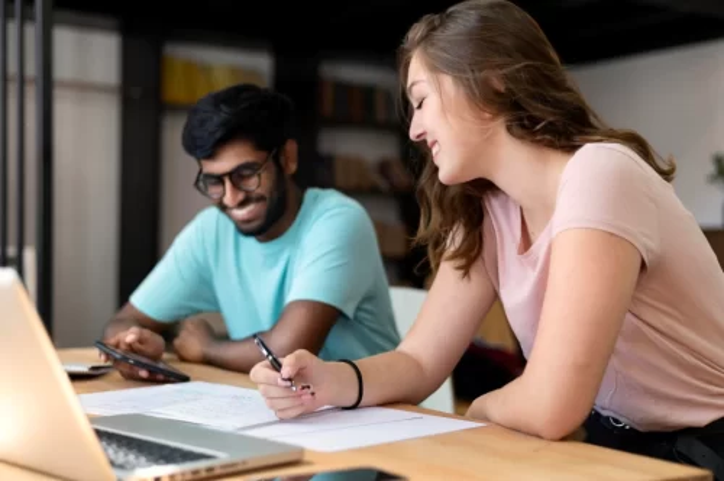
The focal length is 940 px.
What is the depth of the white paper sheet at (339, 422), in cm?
128.8
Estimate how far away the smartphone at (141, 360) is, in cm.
169.0
